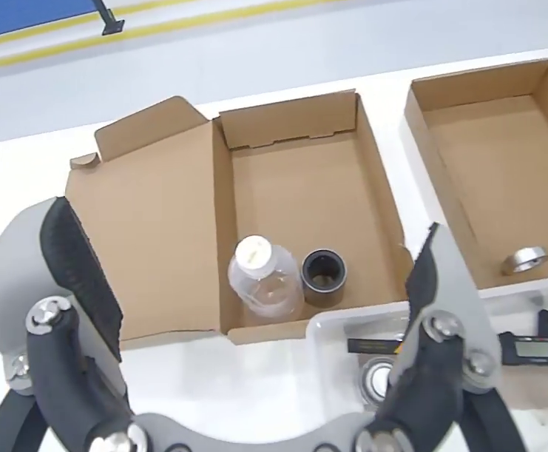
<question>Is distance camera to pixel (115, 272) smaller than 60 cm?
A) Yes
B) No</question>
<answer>A</answer>
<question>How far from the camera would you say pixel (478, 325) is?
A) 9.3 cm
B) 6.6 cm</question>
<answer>A</answer>
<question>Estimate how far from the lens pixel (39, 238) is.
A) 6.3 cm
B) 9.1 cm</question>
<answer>B</answer>
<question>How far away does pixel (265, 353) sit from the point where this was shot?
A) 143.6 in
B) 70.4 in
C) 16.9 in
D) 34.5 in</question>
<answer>C</answer>
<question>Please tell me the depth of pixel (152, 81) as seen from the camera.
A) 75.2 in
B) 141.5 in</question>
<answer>A</answer>
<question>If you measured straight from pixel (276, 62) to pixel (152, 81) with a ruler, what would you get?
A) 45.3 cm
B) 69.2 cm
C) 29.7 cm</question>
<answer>B</answer>
